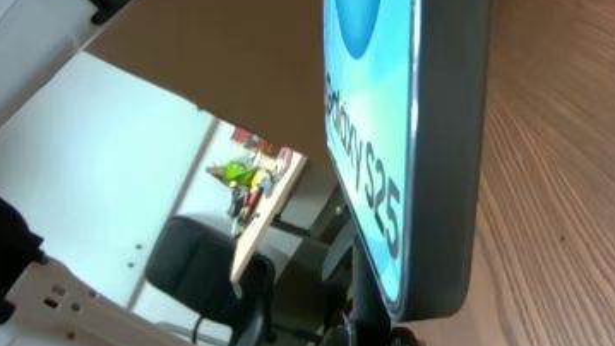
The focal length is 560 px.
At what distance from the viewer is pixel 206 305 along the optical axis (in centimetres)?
266.8

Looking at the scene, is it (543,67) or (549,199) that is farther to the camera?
(543,67)

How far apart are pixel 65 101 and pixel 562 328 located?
2556mm

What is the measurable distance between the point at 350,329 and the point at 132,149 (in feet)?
8.929

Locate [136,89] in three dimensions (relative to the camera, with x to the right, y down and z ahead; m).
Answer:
(-0.749, -0.371, 2.555)

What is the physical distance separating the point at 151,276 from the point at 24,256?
2.525 meters

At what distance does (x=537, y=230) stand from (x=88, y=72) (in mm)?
2406

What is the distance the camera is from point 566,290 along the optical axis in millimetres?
395

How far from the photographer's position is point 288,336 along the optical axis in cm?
262.3

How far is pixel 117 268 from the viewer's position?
298.3 centimetres

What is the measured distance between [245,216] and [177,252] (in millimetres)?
481

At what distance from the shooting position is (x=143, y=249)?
2.935m

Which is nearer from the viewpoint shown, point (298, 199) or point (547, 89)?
point (547, 89)

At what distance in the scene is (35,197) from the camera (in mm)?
2789

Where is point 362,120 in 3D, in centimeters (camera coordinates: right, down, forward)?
(0.7, -0.7, 7.2)

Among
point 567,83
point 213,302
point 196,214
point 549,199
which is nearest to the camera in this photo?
point 549,199

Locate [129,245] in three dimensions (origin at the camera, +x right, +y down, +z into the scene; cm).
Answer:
(-87.9, 36.2, 292.2)

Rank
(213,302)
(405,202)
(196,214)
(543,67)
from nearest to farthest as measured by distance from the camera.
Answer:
1. (405,202)
2. (543,67)
3. (213,302)
4. (196,214)

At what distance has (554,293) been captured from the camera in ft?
1.334

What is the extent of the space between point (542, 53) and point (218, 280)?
227.3cm

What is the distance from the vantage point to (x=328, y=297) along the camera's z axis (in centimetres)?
269.3

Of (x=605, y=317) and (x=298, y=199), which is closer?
(x=605, y=317)

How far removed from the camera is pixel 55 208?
9.240ft
